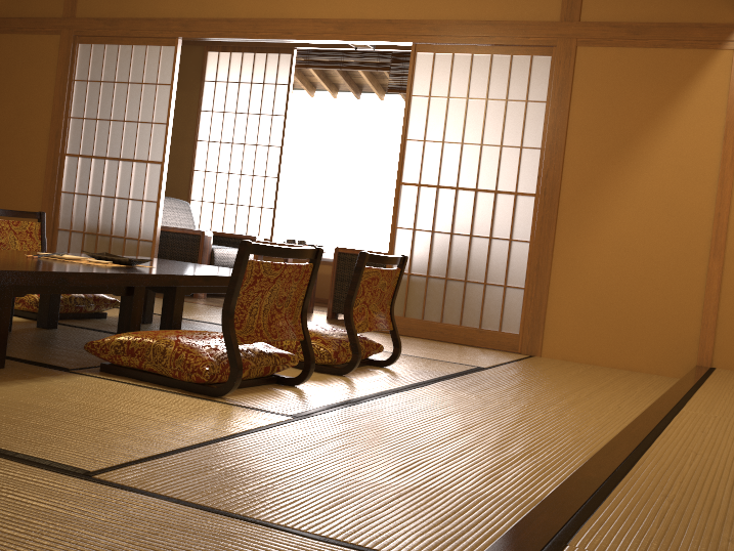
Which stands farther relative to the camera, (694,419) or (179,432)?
(694,419)

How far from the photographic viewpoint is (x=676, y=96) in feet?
17.3

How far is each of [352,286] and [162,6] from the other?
3.90 m

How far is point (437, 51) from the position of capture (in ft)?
19.5

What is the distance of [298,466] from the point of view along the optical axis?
2.32 metres

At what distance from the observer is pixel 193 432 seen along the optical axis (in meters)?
2.58

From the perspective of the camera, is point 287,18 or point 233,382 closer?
point 233,382

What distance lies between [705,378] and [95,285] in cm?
299

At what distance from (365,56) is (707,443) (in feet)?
19.6

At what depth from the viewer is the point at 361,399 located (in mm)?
3405

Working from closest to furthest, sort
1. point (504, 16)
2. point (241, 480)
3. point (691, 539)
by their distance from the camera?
point (691, 539) < point (241, 480) < point (504, 16)

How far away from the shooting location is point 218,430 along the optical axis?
2.64 meters

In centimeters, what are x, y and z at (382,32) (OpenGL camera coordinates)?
(10, 164, -607)

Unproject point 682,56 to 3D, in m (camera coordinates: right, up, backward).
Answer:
(1.87, 1.29, -5.26)

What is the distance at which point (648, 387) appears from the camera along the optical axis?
467 cm

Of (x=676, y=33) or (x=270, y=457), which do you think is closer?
(x=270, y=457)

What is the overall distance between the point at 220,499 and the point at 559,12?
14.6ft

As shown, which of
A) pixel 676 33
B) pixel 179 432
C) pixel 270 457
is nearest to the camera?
pixel 270 457

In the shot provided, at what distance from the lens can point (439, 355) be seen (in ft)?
16.6

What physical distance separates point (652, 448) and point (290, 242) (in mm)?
5049

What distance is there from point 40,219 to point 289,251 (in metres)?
2.65

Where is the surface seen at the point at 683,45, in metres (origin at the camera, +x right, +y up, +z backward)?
(1.87, 1.36, -5.25)

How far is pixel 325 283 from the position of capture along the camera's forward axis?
814cm
